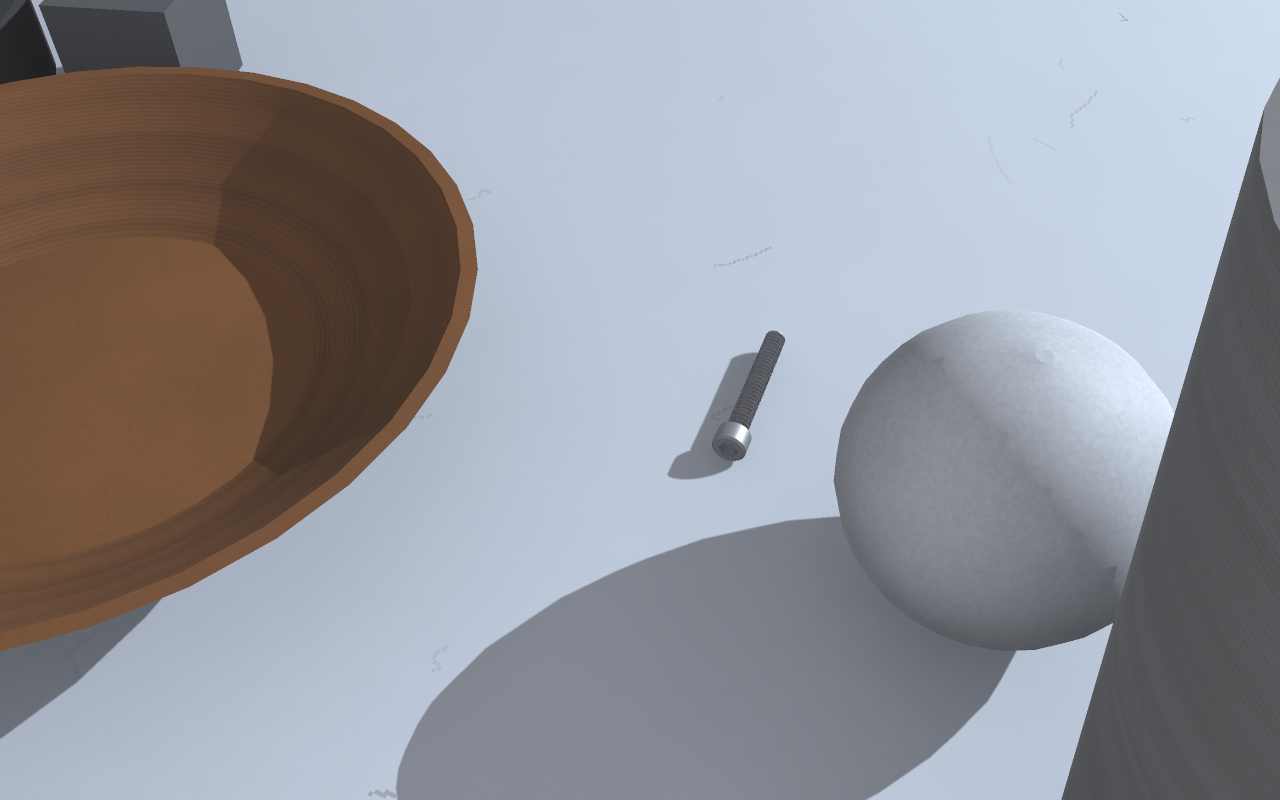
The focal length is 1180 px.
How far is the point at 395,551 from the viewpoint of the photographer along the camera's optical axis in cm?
19.4

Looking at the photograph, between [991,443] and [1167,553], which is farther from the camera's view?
[991,443]

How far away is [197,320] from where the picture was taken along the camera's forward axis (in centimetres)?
22.8

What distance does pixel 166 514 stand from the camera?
194 millimetres

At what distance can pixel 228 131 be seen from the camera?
249mm

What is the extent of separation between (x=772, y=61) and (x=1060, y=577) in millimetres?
190

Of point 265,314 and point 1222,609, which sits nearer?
point 1222,609

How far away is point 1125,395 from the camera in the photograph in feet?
0.502

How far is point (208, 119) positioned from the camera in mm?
250

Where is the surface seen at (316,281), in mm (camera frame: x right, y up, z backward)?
(-64, 23, -232)

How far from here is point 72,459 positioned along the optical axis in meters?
0.202

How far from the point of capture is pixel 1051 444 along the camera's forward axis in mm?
148

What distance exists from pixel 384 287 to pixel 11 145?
93 mm

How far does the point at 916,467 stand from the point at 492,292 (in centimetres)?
11.2

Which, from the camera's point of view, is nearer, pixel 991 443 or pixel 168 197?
pixel 991 443

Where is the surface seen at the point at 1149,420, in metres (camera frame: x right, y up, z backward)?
(0.066, -0.003, -0.153)

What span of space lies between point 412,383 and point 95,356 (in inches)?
2.90
